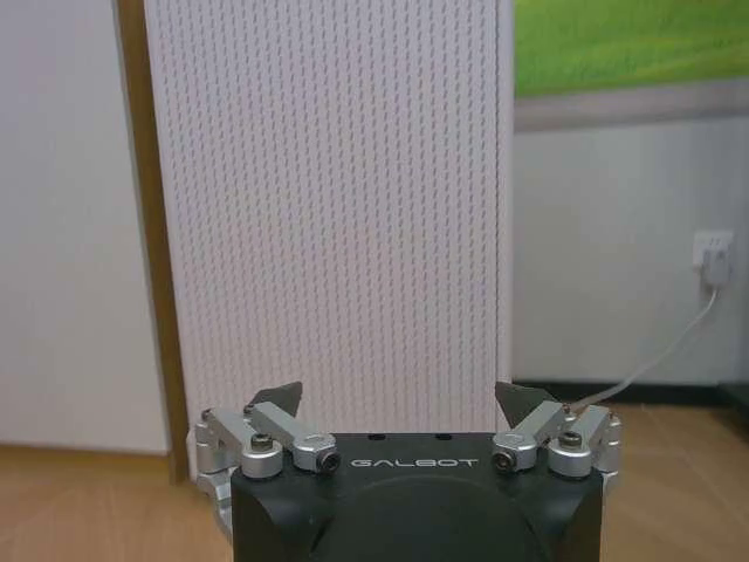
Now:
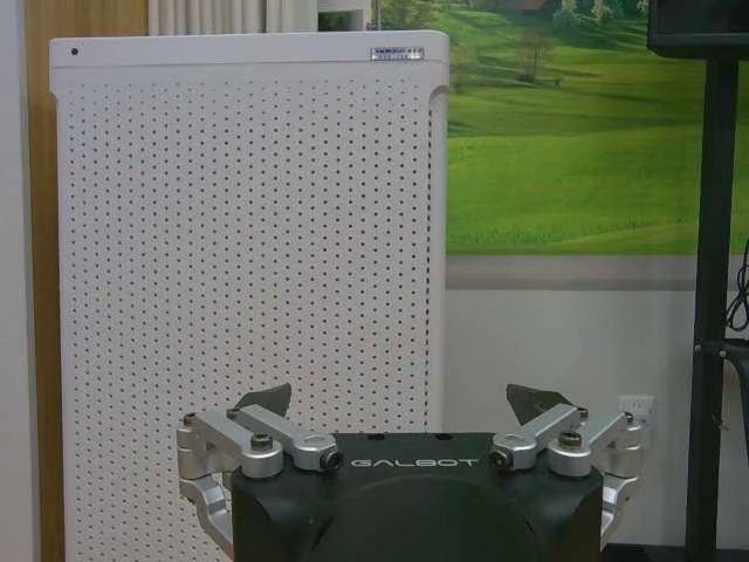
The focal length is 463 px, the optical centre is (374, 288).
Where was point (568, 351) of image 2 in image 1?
[640, 190]
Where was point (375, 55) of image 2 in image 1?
out of view
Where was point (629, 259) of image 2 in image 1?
[712, 85]
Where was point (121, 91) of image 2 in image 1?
out of view
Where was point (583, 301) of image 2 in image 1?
[658, 136]
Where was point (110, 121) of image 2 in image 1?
out of view
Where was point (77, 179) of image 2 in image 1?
out of view
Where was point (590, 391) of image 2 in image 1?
[663, 231]
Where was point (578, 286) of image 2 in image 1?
[653, 119]
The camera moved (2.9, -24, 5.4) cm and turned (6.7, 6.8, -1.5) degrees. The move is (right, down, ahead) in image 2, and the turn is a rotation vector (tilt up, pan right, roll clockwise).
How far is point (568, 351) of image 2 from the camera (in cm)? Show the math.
Same point in image 1: (640, 190)
Lens distortion: small
With the camera's turn undone = (640, 190) rotated by (-6.7, -6.8, 1.5) degrees = (569, 255)
Disparity in y = 255 - 351 = -96 px
Pixels from centre = 255 - 288 = -33 px
Depth = (focal length · move down - pixels from centre · move ahead) / disparity = (463 · (-24) - (-33) · 5.4) / (-96) = (-11112 - (-178.2)) / (-96) = -10933.8 / (-96) = 113.9 cm
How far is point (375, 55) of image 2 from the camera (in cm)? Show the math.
Same point in image 1: out of view, so can't triangulate
Estimated depth ≈ 60.6 cm
